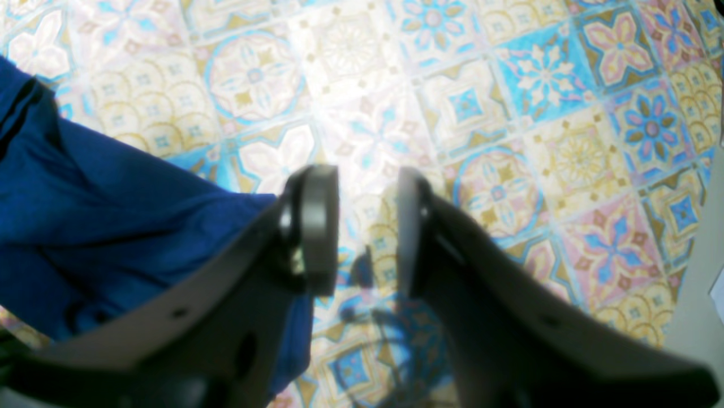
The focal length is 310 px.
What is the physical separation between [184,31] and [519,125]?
32.7 centimetres

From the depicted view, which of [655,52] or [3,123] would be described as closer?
[3,123]

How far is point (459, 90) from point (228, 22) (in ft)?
0.74

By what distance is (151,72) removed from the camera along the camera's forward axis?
27.0 cm

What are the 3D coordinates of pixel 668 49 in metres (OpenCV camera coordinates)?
(0.342, -0.172, 0.339)

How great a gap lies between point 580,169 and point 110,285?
441mm

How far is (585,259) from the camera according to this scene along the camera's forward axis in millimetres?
302

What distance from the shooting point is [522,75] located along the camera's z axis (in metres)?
0.31

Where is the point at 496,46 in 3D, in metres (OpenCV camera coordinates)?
(0.137, -0.159, 0.313)

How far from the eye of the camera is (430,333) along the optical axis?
27.7cm

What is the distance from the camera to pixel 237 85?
279 mm

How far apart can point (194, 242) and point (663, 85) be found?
50.0 cm

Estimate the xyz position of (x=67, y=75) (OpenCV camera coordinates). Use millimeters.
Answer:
(-253, -111, 262)

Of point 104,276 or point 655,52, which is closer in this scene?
point 104,276

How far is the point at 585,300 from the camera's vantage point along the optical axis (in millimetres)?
298

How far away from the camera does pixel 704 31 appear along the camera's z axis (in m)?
0.35

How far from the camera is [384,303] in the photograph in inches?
10.85

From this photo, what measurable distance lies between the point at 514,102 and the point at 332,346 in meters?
0.29

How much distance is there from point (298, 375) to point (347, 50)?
0.968ft

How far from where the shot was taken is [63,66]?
26.2 centimetres
